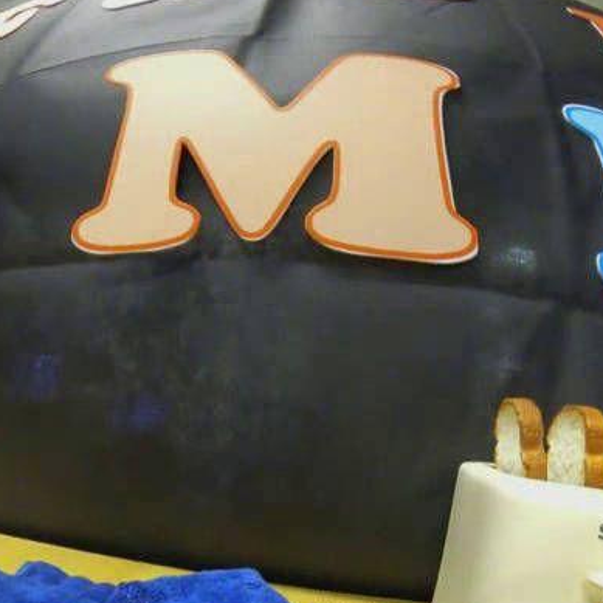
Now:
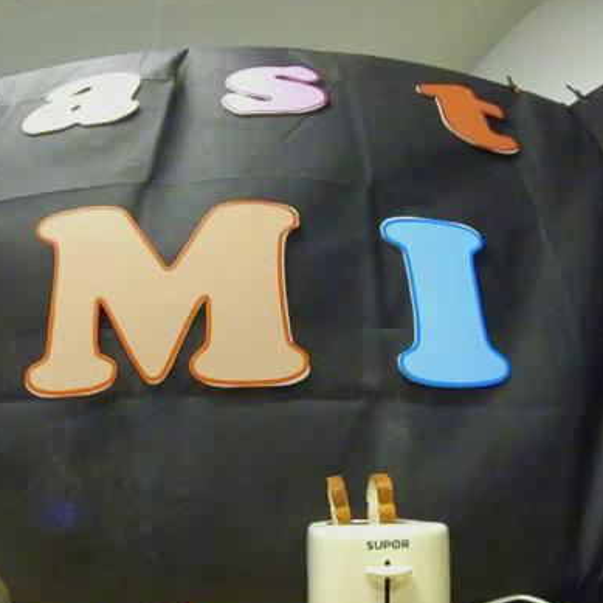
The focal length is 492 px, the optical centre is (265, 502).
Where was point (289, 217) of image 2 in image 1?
[444, 77]
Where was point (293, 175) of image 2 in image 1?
[444, 44]
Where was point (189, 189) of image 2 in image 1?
[310, 43]
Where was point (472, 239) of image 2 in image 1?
out of view
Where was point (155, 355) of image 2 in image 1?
[257, 206]
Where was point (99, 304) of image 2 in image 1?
[182, 146]
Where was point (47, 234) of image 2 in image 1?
[119, 78]
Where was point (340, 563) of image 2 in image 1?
[535, 547]
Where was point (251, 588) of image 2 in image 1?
[359, 544]
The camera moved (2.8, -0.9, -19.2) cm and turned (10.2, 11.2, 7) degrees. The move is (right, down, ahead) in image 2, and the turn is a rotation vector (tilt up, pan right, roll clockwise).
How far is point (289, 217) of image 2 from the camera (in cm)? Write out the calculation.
Same point in image 1: (444, 77)
Lens distortion: too large to triangulate
Depth by eye ≈ 60.2 cm
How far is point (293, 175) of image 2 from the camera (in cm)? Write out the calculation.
Same point in image 1: (444, 44)
Lens distortion: too large to triangulate
Depth by eye ≈ 60.3 cm
